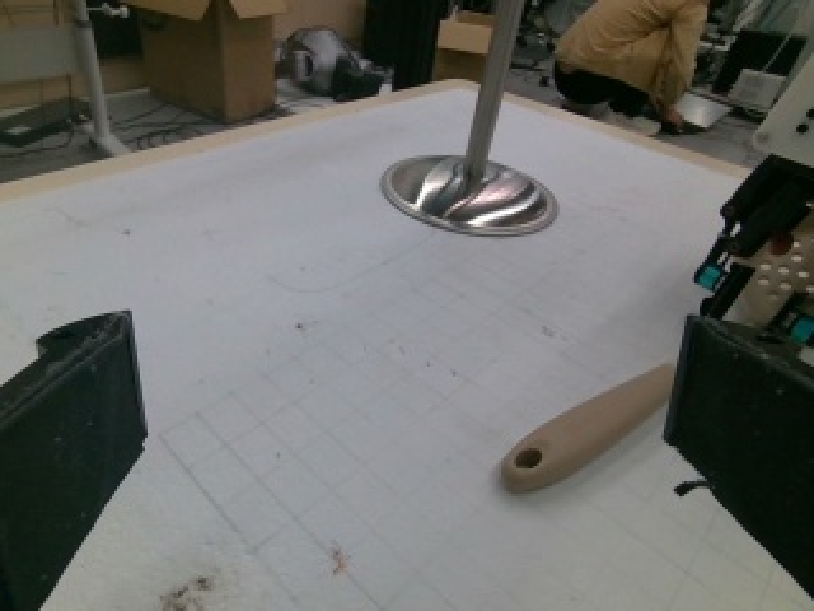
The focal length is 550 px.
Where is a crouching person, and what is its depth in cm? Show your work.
Pixel: (629, 49)
Edges: (564, 35), (692, 68)
Apparent span = sqrt((692 - 564)^2 + (68 - 35)^2) = 132 px
Actual span: about 58.7 cm
Distance = focal length * actual span / apparent span = 550 * 58.7 / 132 = 244.6 cm
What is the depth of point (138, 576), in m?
0.20
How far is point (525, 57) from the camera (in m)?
3.54
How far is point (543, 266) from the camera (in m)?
0.39
